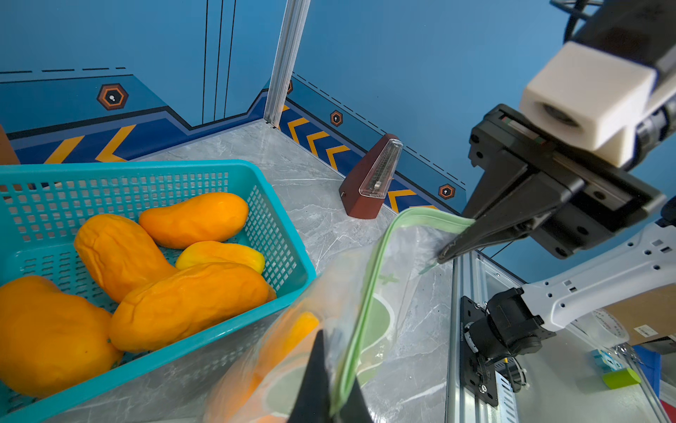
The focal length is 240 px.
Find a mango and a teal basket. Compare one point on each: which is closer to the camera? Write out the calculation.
Mango: pixel (210, 218), depth ≈ 37.2 cm
Teal basket: pixel (52, 196), depth ≈ 29.5 cm
Depths: 29.5 < 37.2
Answer: teal basket
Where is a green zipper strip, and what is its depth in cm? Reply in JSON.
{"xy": [416, 216], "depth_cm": 13.3}
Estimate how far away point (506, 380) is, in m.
0.47
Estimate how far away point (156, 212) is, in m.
0.35
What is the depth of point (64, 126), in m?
0.37
